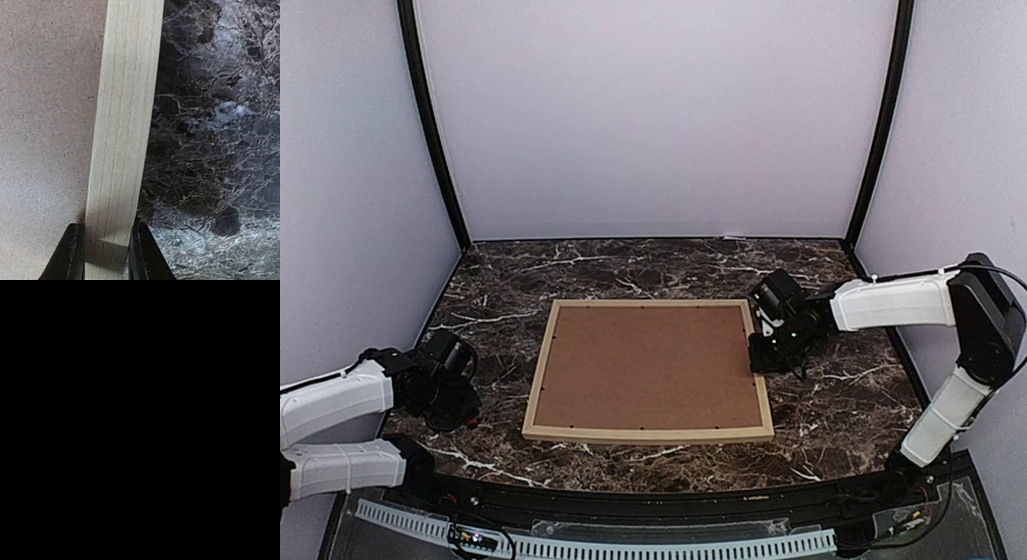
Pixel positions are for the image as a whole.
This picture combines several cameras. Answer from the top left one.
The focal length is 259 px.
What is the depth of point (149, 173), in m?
0.11
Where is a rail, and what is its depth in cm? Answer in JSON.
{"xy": [128, 72], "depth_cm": 8.5}
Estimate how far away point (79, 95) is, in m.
0.10
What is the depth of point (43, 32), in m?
0.09
